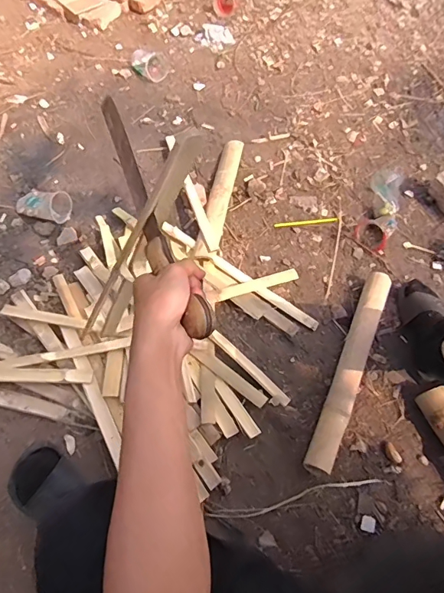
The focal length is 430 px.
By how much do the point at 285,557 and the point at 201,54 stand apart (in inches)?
68.54

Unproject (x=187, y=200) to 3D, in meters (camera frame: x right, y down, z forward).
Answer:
(-0.103, -0.292, 1.306)

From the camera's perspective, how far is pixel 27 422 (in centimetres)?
96.1

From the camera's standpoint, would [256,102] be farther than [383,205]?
Yes

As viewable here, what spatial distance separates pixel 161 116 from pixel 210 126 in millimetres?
180

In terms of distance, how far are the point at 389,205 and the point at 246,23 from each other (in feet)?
3.735

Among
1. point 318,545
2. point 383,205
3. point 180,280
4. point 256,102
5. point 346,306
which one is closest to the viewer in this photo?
point 180,280

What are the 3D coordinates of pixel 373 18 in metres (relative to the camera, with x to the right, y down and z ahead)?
(0.686, -1.256, 1.942)

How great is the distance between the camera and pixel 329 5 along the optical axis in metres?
1.989

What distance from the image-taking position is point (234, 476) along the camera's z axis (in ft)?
3.087

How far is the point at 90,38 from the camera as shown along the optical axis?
1.743 meters

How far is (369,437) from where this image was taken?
1.001 meters

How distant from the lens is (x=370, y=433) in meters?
1.004

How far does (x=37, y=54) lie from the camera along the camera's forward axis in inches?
66.22

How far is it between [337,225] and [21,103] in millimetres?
1190

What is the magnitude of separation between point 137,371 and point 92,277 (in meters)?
0.806

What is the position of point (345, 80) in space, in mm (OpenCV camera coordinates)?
(485, -845, 1687)

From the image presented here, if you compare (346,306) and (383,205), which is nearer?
(346,306)

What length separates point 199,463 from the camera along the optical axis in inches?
35.84

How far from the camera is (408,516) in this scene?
3.021ft

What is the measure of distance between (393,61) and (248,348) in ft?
4.811

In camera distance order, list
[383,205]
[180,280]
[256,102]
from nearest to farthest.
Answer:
[180,280], [383,205], [256,102]
